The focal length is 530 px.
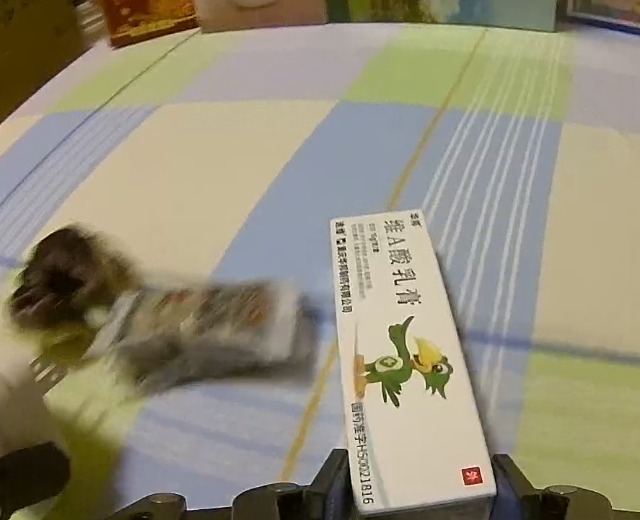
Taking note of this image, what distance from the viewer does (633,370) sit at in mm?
176

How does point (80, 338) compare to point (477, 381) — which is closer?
point (477, 381)

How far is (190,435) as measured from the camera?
192 mm

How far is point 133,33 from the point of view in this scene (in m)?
0.53

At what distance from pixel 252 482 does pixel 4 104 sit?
112.0 cm

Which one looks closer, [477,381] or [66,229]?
[477,381]

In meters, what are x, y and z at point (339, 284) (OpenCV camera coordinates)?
(0.006, 0.008, 0.176)

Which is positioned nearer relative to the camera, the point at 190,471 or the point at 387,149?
the point at 190,471

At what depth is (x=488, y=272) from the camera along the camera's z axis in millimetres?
224

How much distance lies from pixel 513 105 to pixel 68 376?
0.972 feet

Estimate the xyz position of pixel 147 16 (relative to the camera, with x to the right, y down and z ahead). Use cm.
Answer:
(-19.0, -25.9, 51.3)

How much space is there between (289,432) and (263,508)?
101 millimetres

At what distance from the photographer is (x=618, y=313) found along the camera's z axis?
0.20 m

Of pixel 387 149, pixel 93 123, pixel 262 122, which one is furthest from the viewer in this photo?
pixel 93 123

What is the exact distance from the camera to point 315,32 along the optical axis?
0.46 m

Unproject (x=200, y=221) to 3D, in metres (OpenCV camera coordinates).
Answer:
(-0.064, -0.021, 0.284)

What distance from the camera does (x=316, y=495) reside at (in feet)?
0.33

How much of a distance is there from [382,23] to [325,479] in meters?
0.43

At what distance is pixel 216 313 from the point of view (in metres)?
0.21

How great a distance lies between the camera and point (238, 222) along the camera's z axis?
277mm

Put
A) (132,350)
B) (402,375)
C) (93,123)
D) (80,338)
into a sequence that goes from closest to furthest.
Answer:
(402,375), (132,350), (80,338), (93,123)

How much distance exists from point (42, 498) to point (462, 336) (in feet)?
0.54

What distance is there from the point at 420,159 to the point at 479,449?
0.645 ft
